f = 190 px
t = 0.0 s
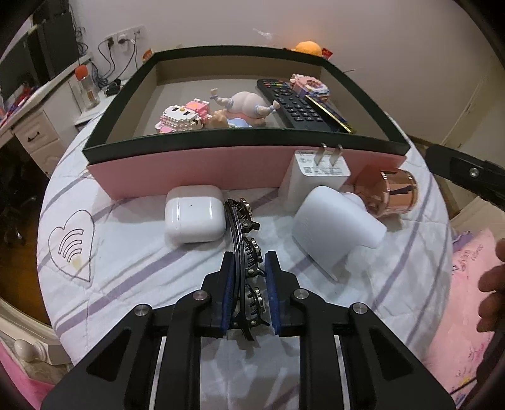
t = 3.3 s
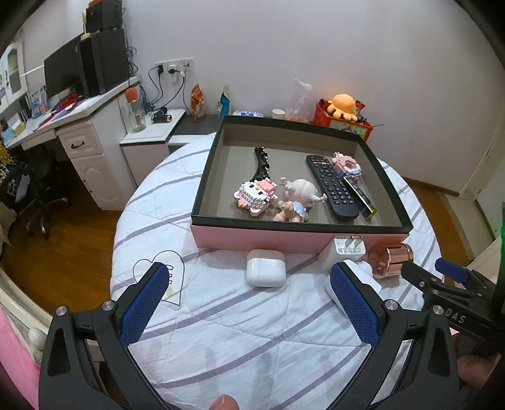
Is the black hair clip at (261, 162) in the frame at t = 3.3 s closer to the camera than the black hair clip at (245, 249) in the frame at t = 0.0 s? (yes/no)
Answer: No
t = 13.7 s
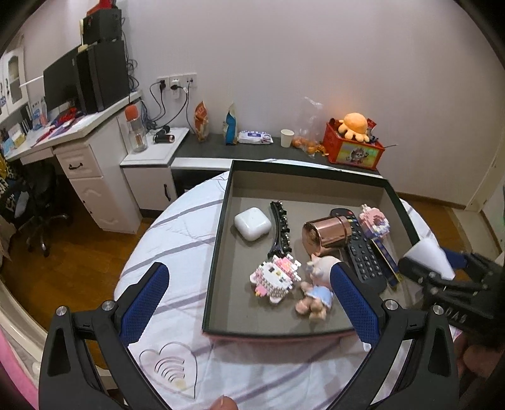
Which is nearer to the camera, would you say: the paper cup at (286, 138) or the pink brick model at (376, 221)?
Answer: pink brick model
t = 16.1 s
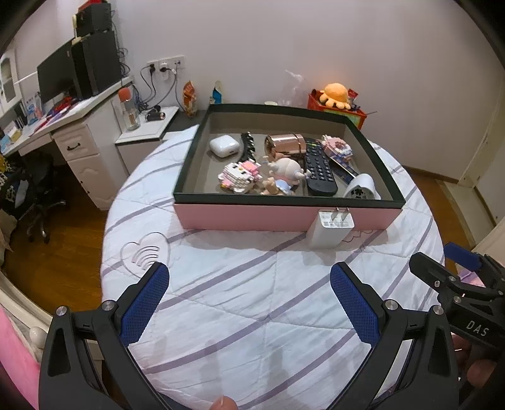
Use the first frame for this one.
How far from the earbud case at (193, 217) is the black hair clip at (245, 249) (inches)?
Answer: 1.5
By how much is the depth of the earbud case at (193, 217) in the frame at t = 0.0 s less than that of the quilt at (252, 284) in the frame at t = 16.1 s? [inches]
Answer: 2.4
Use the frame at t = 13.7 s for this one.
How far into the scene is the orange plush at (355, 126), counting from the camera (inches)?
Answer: 33.6
